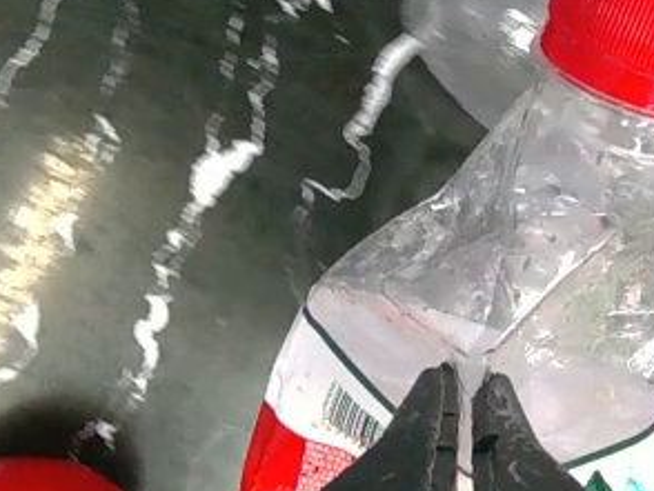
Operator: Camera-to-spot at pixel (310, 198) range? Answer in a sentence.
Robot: The depth of the spot at pixel (310, 198) is 31.2 cm.
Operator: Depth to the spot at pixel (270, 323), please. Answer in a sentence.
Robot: By my estimate, the spot at pixel (270, 323) is 31.6 cm from the camera.
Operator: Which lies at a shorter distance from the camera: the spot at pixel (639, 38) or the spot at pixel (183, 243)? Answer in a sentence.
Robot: In the depth comparison of the spot at pixel (639, 38) and the spot at pixel (183, 243), the closer one is the spot at pixel (639, 38).
